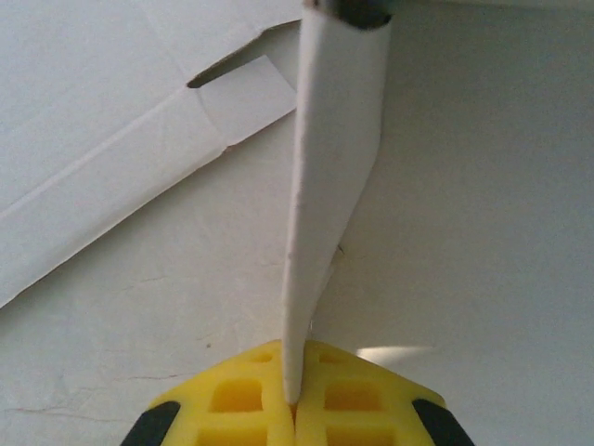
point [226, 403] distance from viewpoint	7.1 centimeters
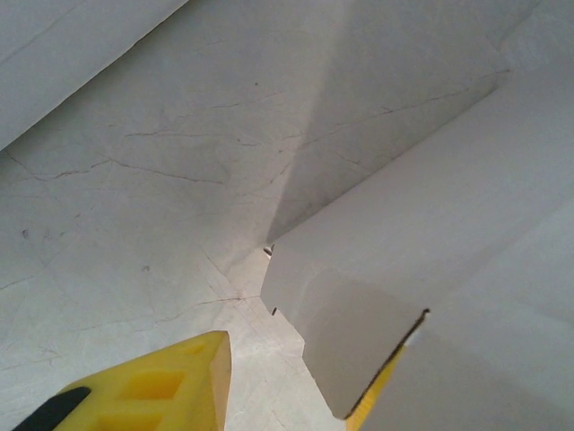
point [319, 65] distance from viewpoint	20.7 centimeters
